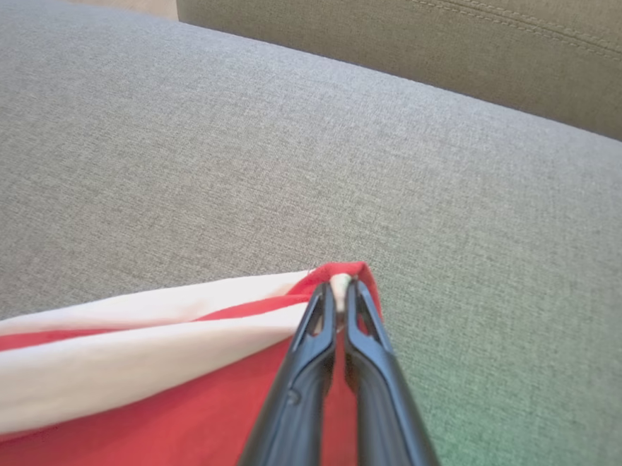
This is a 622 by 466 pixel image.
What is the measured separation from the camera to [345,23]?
33.4 centimetres

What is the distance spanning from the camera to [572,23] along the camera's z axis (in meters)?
0.273

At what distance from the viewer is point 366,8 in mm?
321

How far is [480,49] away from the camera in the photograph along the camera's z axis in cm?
30.8

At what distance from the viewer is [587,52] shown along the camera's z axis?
0.276 metres

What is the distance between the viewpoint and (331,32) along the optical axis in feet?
1.123

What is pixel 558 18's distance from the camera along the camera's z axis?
276mm

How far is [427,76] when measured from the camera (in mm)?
336
